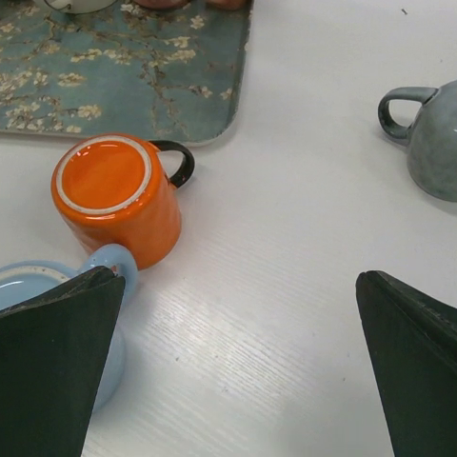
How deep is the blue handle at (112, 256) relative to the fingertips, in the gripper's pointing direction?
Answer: 8.7 centimeters
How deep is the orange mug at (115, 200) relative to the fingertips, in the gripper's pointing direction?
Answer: 11.7 centimeters
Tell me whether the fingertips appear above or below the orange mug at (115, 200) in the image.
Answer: Below
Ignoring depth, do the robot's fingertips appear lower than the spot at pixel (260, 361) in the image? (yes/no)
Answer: No
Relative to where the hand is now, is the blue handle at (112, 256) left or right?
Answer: Left
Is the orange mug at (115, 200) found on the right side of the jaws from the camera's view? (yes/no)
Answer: No
